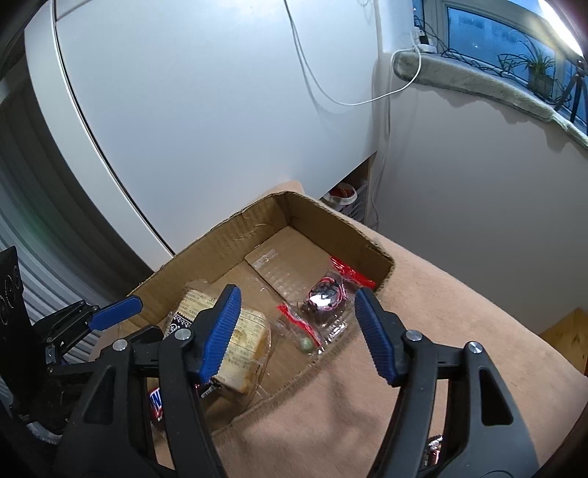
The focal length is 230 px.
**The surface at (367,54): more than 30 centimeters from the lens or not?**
Yes.

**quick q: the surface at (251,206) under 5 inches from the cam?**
No.

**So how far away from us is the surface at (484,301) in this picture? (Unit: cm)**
19.3 centimeters or so.

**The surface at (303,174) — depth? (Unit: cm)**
Depth: 45.8 centimeters.

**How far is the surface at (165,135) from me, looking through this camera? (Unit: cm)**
22.4 centimeters.

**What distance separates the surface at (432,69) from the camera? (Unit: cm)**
Somewhere near 35.7 centimeters.

